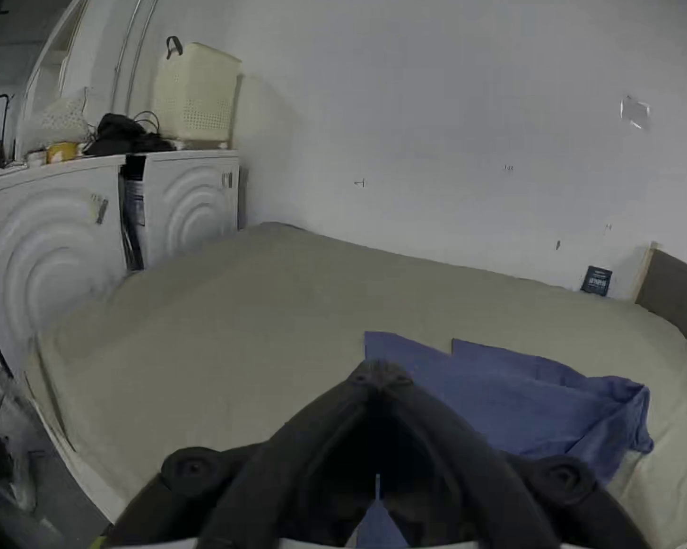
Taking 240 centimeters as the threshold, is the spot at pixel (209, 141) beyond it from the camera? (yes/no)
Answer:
No
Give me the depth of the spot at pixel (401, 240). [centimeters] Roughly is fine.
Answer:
About 119 centimeters
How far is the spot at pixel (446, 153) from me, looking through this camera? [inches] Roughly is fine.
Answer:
About 39 inches
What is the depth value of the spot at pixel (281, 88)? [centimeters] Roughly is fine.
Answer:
About 110 centimeters
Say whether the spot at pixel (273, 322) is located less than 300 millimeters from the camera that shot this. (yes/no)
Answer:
No
